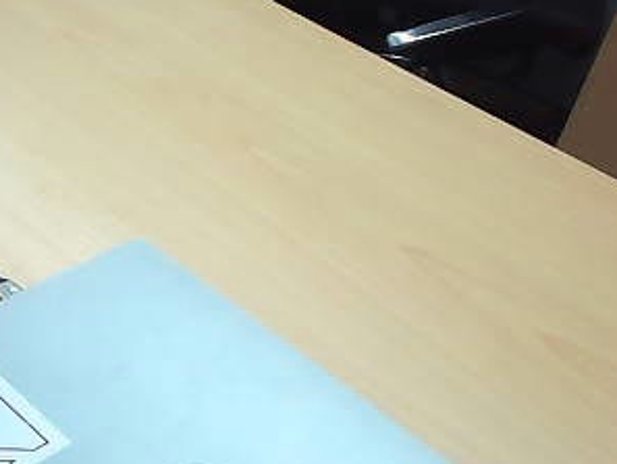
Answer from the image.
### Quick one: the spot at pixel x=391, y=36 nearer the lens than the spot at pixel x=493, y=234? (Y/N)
N

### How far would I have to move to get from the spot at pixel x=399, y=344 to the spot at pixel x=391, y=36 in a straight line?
155 centimeters

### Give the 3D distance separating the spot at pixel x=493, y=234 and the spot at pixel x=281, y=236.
15 centimeters

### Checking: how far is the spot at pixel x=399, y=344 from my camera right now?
55 centimeters

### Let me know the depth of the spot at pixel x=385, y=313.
57 centimeters

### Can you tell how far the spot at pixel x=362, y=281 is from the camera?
59 centimeters

